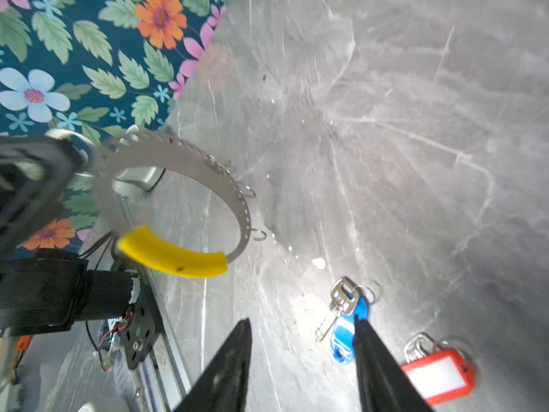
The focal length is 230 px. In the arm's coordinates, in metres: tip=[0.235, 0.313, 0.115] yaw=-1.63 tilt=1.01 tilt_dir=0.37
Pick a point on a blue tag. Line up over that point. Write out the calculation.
Blue tag: pixel (345, 341)
Going straight down, the gripper lands at: (375, 319)
Error right in the picture ≈ 0.022 m (as if seen from straight overhead; perspective puts the point's pixel left of the landing spot)
Error up in the picture ≈ -0.002 m
Picture right, in the arm's axes = (cos(yaw), sin(yaw)) = (cos(-1.63), sin(-1.63)) = (-0.059, -0.998)
Picture up, in the arm's axes = (-sin(yaw), cos(yaw)) = (0.998, -0.059)
Move = error right × picture right + error up × picture up = 0.022 × (-0.059, -0.998) + (-0.002) × (0.998, -0.059) = (-0.003, -0.022) m
Goal = tip + move = (0.235, 0.313) + (-0.003, -0.022) = (0.232, 0.291) m
Distance to move = √((-0.003)² + (-0.022)²) = 0.022 m
Lined up before the move (within 0.02 m)? 0.022 ≥ 0.02, so no
